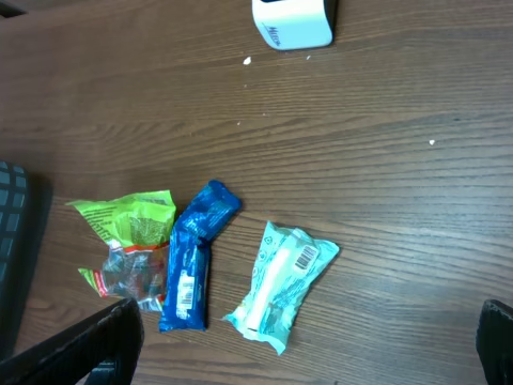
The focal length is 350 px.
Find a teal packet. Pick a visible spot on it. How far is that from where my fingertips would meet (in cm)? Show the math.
Where the fingertips would meet: at (307, 318), depth: about 9.5 cm
Teal packet: at (295, 256), depth: about 35.2 cm
Forward = object depth - fingertip depth = 35.2 - 9.5 = 25.7 cm
Right of the fingertips: about -1.2 cm
Down from the fingertips: about 3.1 cm
Straight-line distance = sqrt(forward^2 + right^2 + down^2) = sqrt(25.7^2 + (-1.2)^2 + 3.1^2) = 25.9 cm
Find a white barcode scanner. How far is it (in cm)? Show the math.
Position in the image: (295, 21)
Opposite edges: (257, 25), (333, 25)
Apparent size = 333 - 257 = 76 px
True size: about 9.2 cm
Distance from the camera = focal length * true size / apparent size = 350 * 9.2 / 76 = 42.4 cm
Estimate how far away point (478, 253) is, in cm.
32.0
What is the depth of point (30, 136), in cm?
63.1
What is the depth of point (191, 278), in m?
0.40
